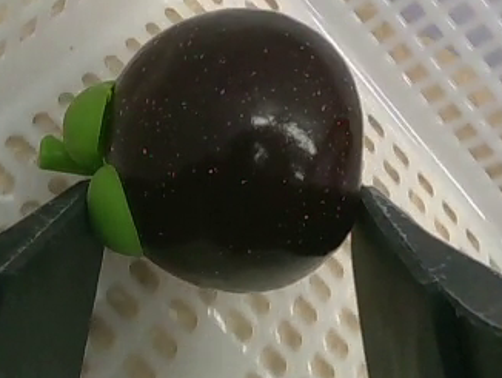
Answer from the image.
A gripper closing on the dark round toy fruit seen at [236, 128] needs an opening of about 5.6cm.
